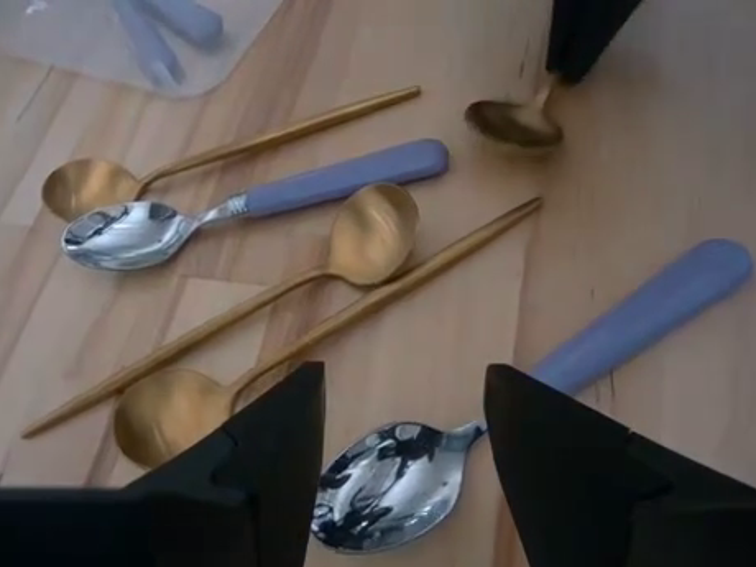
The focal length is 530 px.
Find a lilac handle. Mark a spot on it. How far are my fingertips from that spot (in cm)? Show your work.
Where the fingertips would meet: at (414, 393), depth ≈ 11.0 cm
Lilac handle: at (645, 318), depth ≈ 17.8 cm
Ahead = object depth - fingertip depth = 17.8 - 11.0 = 6.8 cm
Right of the fingertips ≈ 8.4 cm
Down from the fingertips ≈ -1.3 cm
Distance = √(ahead² + right² + down²) = √(6.8² + 8.4² + (-1.3)²) = 10.9 cm
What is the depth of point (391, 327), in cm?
19.9
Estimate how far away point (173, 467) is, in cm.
6.4
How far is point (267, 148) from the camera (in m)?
0.250
